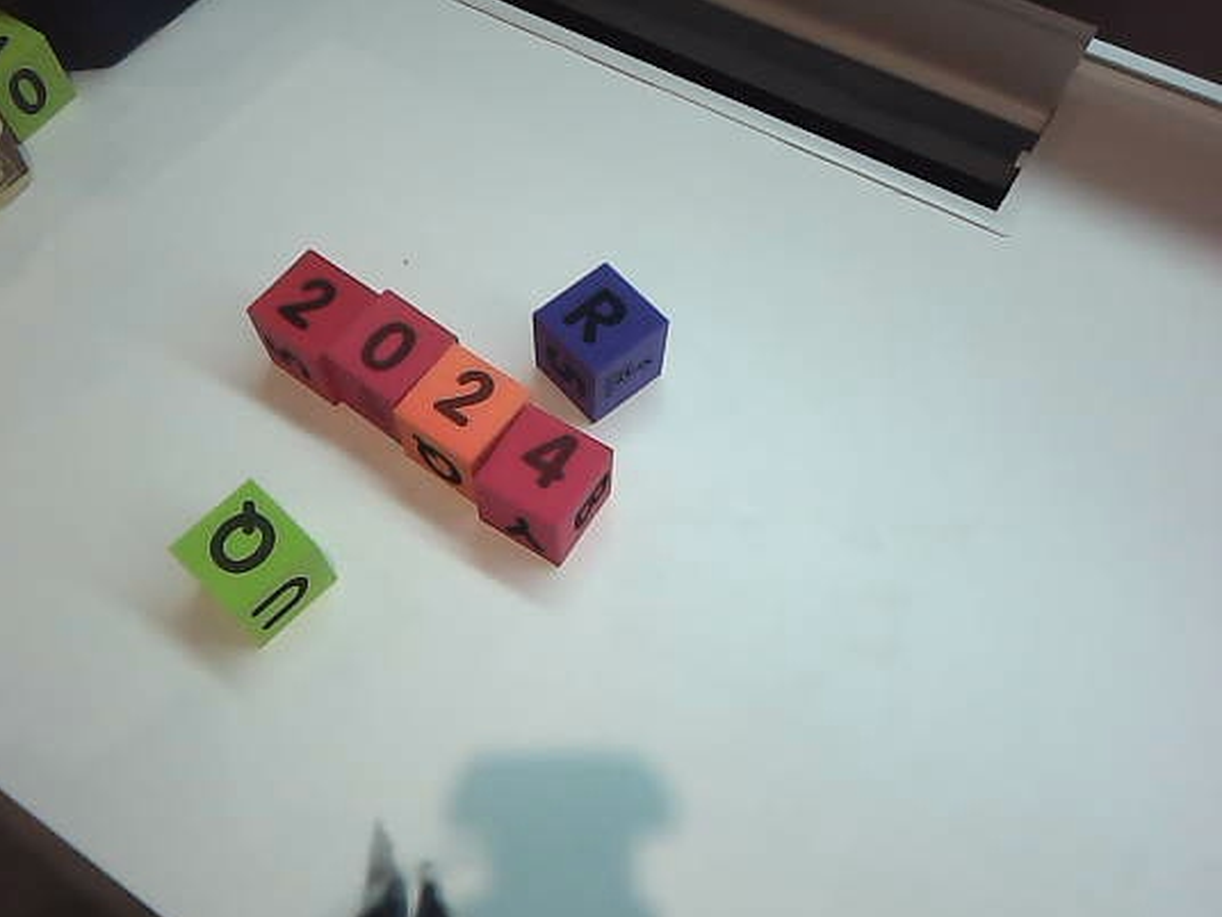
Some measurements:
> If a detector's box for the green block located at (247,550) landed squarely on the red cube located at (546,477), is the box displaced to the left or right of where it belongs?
right
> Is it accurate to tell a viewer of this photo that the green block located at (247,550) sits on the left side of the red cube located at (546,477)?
yes
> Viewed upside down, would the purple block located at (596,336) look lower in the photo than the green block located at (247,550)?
yes
